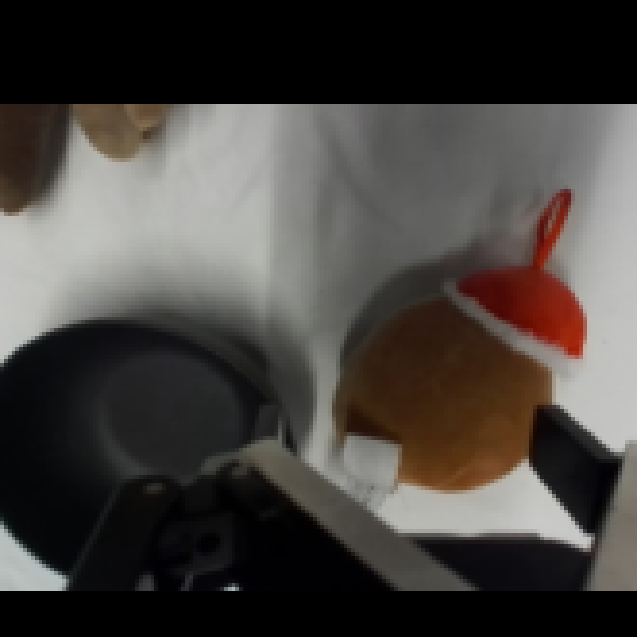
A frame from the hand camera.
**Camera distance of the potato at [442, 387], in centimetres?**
Around 20.4cm

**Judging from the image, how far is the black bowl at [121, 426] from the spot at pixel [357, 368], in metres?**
Around 0.168m

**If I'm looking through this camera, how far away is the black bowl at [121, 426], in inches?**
Around 11.6in

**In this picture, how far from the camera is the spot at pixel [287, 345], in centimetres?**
Around 27.8cm

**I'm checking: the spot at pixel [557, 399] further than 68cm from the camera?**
No

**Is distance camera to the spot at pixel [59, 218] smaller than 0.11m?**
No

